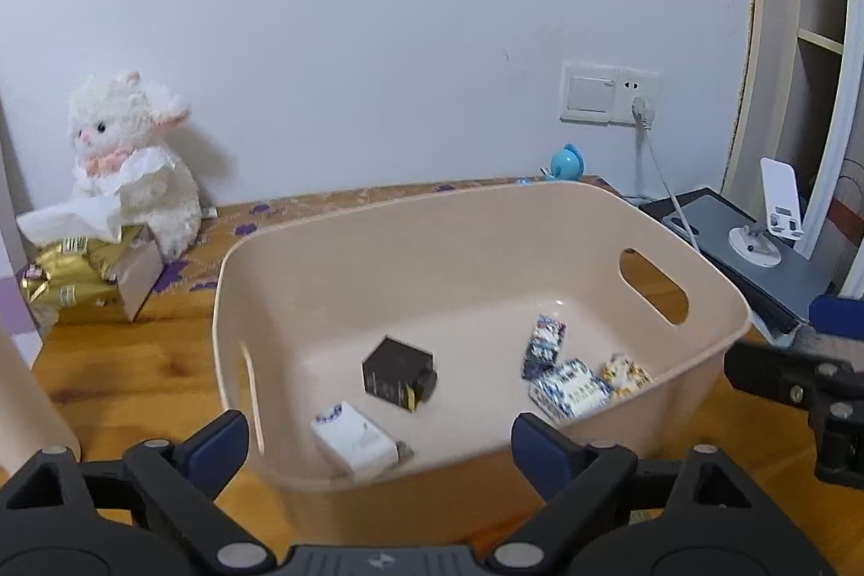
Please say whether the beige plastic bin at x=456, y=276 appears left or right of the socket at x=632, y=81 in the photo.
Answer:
left
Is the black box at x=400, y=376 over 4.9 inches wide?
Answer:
no
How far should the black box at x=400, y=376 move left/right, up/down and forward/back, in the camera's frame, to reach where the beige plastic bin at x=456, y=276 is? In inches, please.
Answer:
right 2, then up 3, then forward 2
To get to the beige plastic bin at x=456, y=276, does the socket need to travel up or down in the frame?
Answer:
down
